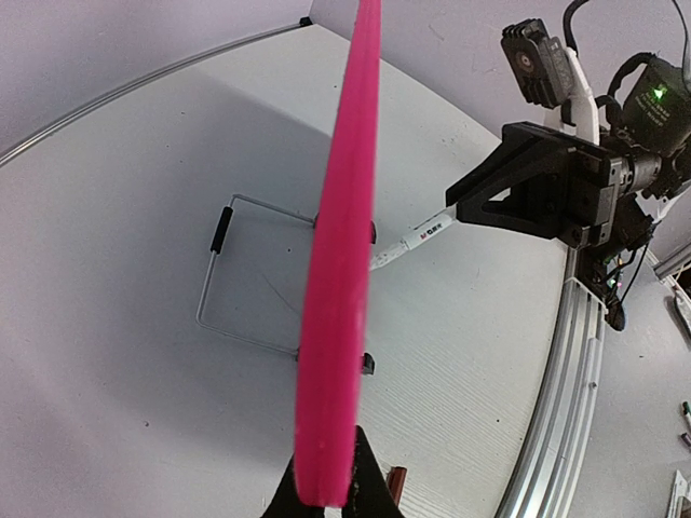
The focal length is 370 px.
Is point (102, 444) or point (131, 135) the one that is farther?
point (131, 135)

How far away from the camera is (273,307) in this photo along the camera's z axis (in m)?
0.354

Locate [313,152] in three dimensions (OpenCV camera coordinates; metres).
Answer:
(-0.031, -0.137, 0.493)

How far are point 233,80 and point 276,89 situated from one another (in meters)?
0.073

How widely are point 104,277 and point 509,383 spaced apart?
0.458 metres

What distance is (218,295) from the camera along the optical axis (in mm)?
342

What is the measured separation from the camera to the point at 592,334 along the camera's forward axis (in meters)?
0.462

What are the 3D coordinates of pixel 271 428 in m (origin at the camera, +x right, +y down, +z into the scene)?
(-0.056, 0.153, 0.290)

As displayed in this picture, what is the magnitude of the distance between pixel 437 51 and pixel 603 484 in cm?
83.4

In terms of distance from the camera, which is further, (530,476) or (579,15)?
(579,15)

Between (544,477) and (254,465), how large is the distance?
31.9 centimetres

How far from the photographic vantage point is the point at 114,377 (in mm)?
268

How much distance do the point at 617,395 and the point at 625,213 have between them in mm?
289

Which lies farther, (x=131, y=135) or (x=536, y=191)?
(x=131, y=135)

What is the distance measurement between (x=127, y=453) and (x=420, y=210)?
44.5 centimetres

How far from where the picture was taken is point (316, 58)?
652 mm

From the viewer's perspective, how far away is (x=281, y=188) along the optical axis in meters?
0.439

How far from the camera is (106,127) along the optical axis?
0.411 m

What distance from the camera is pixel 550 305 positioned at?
47.8cm

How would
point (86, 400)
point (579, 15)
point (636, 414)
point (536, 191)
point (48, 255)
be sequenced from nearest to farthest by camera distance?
point (536, 191)
point (86, 400)
point (48, 255)
point (636, 414)
point (579, 15)

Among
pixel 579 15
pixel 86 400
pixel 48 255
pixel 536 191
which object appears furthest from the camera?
pixel 579 15

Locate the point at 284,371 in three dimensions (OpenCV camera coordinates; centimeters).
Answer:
(-4.7, 10.9, 32.2)

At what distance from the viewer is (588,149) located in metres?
0.193
